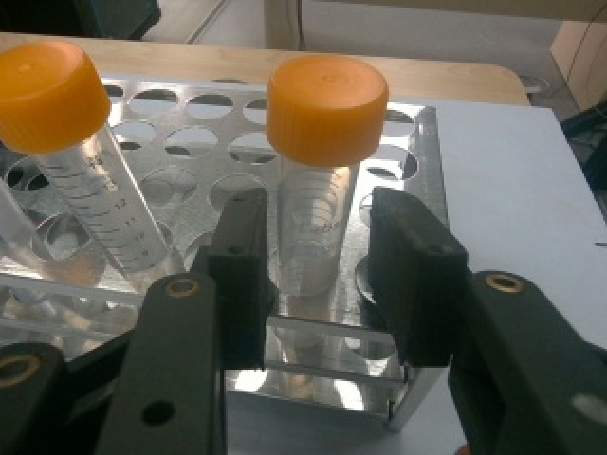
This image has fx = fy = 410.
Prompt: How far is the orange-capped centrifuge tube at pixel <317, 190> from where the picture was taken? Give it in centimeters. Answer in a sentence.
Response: Its depth is about 7.5 cm.

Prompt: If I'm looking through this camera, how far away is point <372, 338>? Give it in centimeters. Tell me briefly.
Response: Somewhere near 9.4 cm.

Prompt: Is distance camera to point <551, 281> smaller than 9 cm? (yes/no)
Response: no

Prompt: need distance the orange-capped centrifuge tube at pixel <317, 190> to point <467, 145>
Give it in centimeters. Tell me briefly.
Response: About 22.8 cm apart.

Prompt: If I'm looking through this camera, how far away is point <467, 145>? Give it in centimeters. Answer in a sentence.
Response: That's 27.3 cm.

